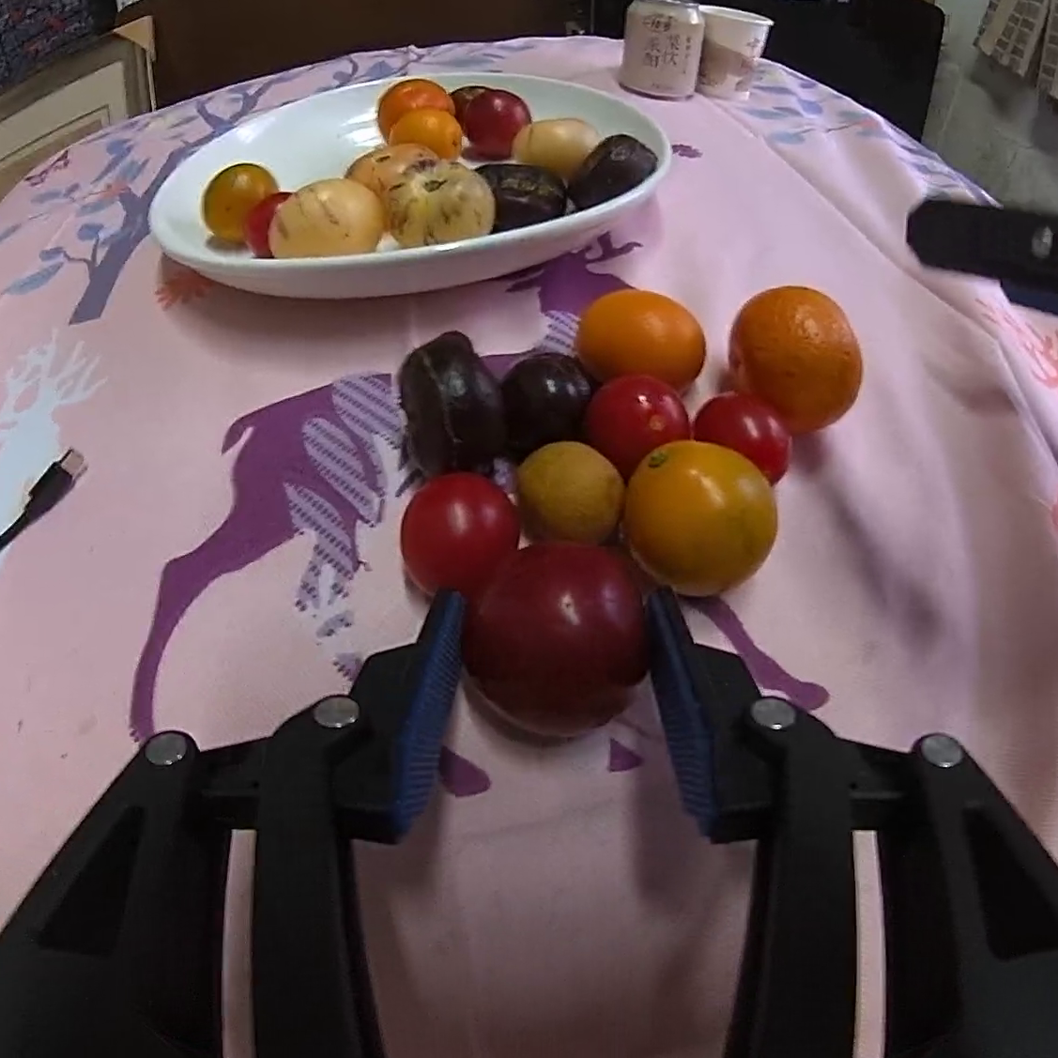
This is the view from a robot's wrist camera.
Operator: Leave the rightmost of the two items and take the other. Which one gets taken, the red tomato at (458, 531) or the yellow-orange tomato at (699, 516)?
A: the yellow-orange tomato
B: the red tomato
Robot: B
Operator: As the camera sees it, on which side, left or right, is the yellow-orange tomato at (699, 516) free to be touched without a sideways swipe also catching the red tomato at (458, 531)?
A: left
B: right
Robot: B
